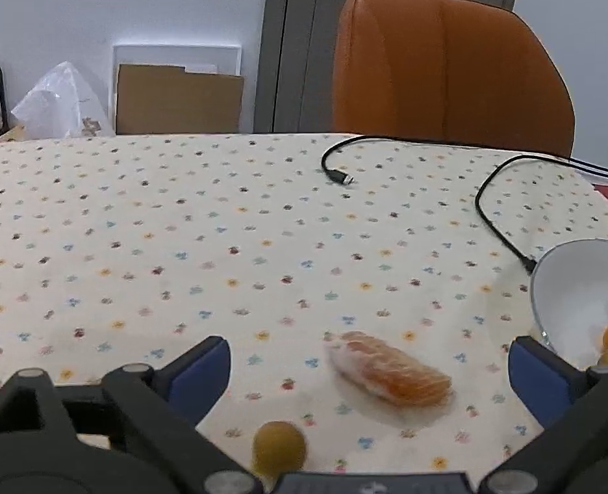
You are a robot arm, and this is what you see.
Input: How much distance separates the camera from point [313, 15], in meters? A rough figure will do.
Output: roughly 1.45m
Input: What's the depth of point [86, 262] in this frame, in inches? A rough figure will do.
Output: roughly 12in
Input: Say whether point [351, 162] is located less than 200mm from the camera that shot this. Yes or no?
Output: no
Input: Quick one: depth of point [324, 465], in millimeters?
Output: roughly 210mm
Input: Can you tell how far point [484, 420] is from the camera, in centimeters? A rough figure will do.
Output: roughly 23cm
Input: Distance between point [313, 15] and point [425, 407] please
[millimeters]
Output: roughly 1474mm
